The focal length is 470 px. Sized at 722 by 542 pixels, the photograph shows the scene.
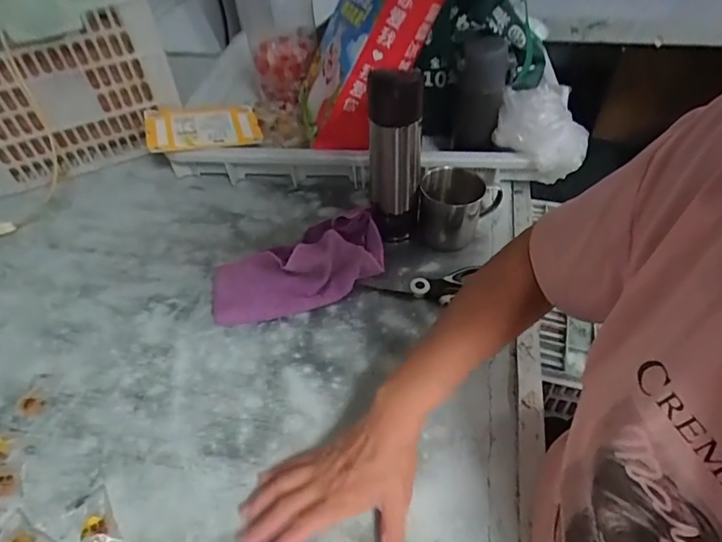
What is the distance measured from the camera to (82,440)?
47.7 cm

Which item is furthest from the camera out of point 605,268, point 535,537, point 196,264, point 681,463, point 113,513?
point 196,264

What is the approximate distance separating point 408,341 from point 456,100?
339mm

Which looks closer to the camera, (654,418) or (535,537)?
(654,418)

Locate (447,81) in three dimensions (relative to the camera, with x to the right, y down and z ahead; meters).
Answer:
(0.120, -0.264, 0.652)

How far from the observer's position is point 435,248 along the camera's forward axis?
644 millimetres

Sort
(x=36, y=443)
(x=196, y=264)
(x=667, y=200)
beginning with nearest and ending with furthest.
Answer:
(x=667, y=200) → (x=36, y=443) → (x=196, y=264)

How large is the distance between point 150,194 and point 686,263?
0.754 metres

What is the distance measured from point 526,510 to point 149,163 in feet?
2.617

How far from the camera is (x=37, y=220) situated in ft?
2.493

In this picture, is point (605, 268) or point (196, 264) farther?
point (196, 264)

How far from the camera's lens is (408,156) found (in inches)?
21.30

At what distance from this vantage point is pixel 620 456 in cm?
25.8

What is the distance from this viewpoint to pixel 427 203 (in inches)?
23.78

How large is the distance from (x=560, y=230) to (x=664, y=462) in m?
0.184

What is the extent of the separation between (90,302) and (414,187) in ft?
1.472

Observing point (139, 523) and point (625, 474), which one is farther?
point (139, 523)

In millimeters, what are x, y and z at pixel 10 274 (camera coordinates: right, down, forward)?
(-494, 5, 660)

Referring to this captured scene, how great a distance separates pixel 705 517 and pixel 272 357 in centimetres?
40.9

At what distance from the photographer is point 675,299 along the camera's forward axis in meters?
0.252

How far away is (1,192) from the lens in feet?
2.622

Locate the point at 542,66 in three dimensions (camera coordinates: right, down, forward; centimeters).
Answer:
(25.2, -28.5, 65.2)

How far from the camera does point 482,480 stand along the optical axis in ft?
1.415
